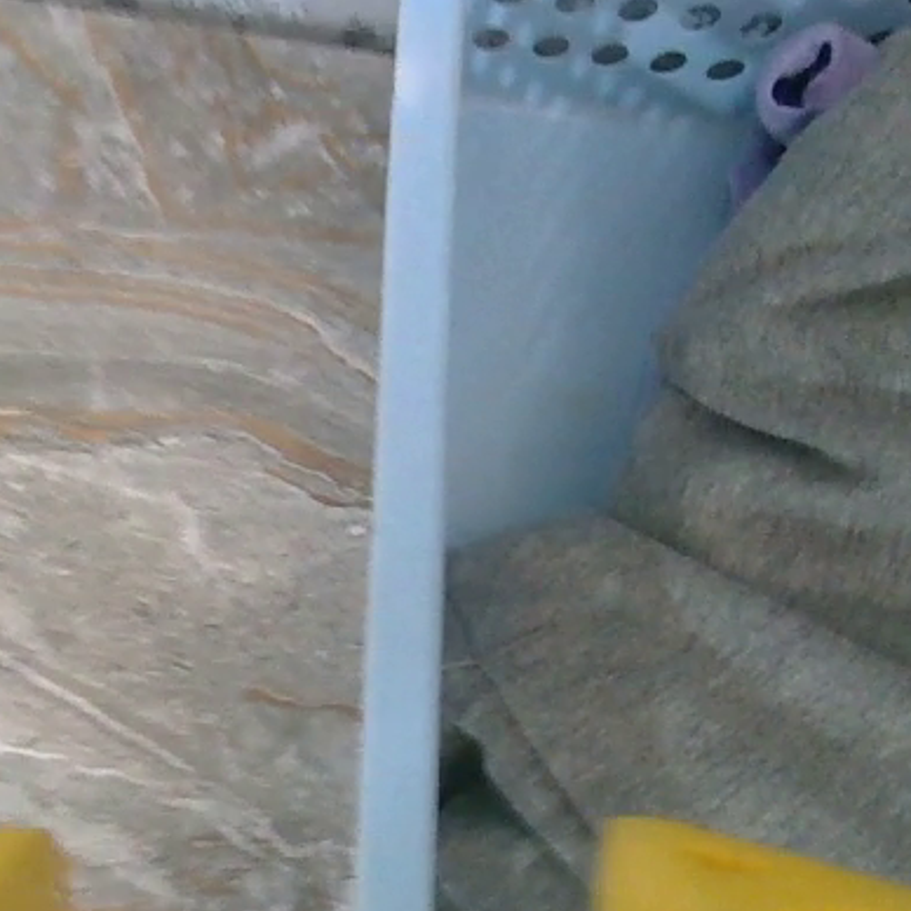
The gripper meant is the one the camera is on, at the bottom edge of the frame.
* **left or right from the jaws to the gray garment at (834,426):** right
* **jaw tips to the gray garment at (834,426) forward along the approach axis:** 3 inches
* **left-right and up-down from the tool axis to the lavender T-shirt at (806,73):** right 4 inches and up 3 inches
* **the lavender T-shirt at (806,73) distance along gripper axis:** 6 inches
